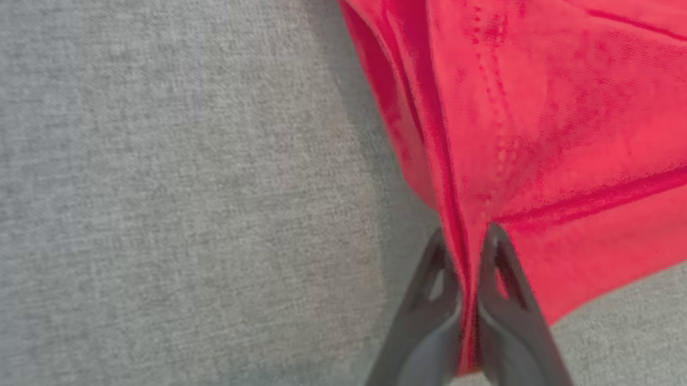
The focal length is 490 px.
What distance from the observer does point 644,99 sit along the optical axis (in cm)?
14.7

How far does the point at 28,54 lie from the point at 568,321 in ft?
0.546

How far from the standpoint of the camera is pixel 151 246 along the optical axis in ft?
0.436

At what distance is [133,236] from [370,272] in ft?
0.196

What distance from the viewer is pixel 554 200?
141mm

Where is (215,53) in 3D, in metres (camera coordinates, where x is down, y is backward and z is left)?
(-0.038, -0.144, 0.034)

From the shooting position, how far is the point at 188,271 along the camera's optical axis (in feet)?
0.435

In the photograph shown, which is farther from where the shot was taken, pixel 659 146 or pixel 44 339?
pixel 659 146

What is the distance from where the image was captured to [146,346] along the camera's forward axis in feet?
0.424

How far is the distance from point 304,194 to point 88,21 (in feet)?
0.236

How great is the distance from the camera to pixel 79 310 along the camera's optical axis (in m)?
0.129

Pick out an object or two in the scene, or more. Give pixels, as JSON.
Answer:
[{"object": "red hem", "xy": [468, 197]}]

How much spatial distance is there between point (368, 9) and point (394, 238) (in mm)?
65

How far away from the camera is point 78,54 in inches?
5.57

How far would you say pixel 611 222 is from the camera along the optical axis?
0.461ft

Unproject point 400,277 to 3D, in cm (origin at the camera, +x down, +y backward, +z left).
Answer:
(2.4, -13.6, -1.6)
